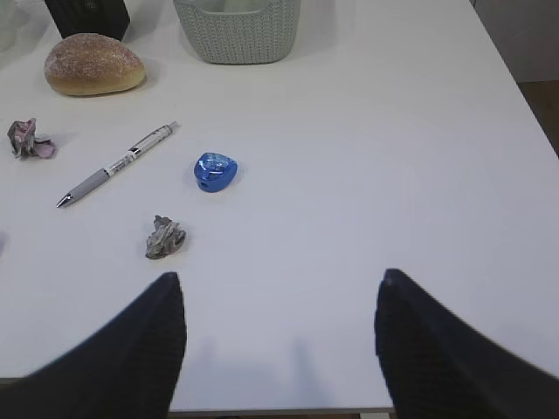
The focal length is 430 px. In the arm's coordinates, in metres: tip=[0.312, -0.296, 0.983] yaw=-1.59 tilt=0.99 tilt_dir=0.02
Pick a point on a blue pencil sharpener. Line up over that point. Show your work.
Blue pencil sharpener: at (214, 169)
Spot straight below the gripper: (288, 392)
Offset right in the image ≈ -0.066 m
Offset up in the image ≈ 0.198 m
Image right, in the arm's axes = (cos(yaw), sin(yaw)) = (cos(-1.59), sin(-1.59)) = (-0.019, -1.000)
Image up, in the arm's axes = (-sin(yaw), cos(yaw)) = (1.000, -0.019)
Move = offset right * image right + offset up * image up = -0.066 * (-0.019, -1.000) + 0.198 * (1.000, -0.019) = (0.199, 0.062) m
Goal = tip + move = (0.312, -0.296) + (0.199, 0.062) = (0.511, -0.234) m
Distance to move = sqrt(0.199^2 + 0.062^2) = 0.208 m
Lined up to begin with (within 0.02 m)? 0.208 >= 0.02, so no
